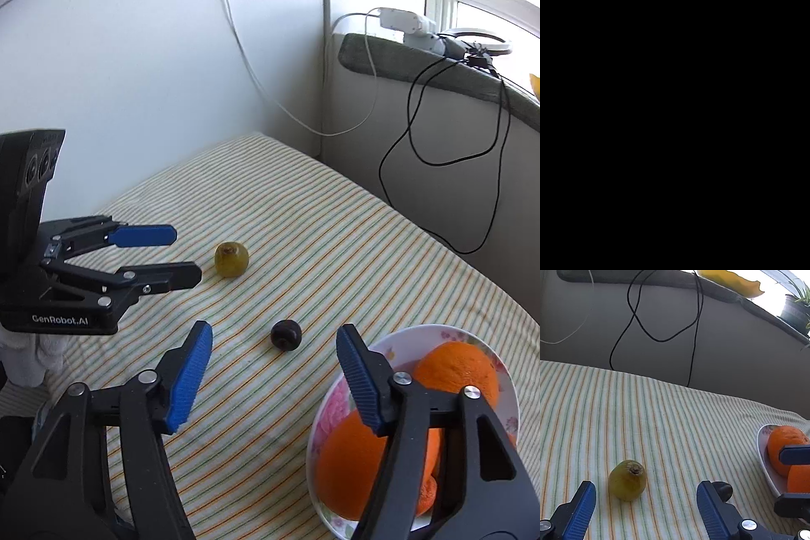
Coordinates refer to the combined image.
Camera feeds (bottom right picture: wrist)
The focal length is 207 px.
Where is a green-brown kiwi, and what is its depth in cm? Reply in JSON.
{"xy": [627, 480], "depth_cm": 15.7}
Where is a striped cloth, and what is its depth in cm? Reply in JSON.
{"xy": [550, 426], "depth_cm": 19.7}
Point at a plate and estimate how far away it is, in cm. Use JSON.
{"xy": [763, 443], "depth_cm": 24.3}
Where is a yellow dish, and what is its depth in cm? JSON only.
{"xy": [731, 280], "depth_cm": 38.5}
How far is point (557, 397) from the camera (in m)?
0.23
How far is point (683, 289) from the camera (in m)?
0.37
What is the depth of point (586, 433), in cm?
20.6
